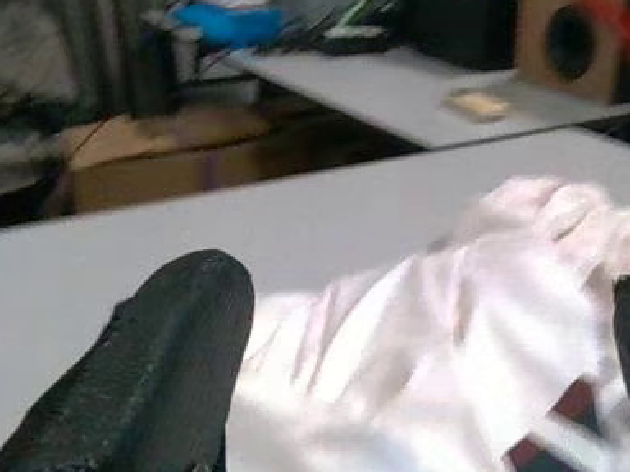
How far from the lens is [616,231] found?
1.522 feet

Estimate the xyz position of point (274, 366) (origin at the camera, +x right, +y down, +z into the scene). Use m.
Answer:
(-0.023, 0.074, 0.381)

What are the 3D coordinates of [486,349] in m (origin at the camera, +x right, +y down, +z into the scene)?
(0.077, 0.052, 0.297)

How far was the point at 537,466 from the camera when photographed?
0.779 ft

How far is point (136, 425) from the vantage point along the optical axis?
0.064 metres

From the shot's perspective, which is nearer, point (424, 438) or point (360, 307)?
point (424, 438)

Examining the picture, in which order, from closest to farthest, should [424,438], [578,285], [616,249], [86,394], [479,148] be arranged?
[86,394]
[424,438]
[578,285]
[616,249]
[479,148]

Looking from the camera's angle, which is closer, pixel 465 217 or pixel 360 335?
pixel 360 335

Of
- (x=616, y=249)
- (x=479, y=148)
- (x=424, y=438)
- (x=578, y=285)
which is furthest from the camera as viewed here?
(x=479, y=148)

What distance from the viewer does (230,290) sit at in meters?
0.097

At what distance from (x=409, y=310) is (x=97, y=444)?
0.307 metres

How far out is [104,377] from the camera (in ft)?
0.226

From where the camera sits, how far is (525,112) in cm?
91.6

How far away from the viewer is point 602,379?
0.270m

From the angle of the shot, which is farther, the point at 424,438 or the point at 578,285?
the point at 578,285

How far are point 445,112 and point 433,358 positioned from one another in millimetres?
687

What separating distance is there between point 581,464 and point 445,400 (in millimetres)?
56

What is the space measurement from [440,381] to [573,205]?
318mm

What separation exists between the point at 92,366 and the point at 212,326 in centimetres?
1.7

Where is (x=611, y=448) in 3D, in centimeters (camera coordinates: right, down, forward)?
(11.2, 8.1, 24.4)

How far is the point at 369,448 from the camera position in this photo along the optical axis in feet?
0.724

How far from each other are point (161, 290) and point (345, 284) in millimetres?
346

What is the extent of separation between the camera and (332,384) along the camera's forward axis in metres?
0.335
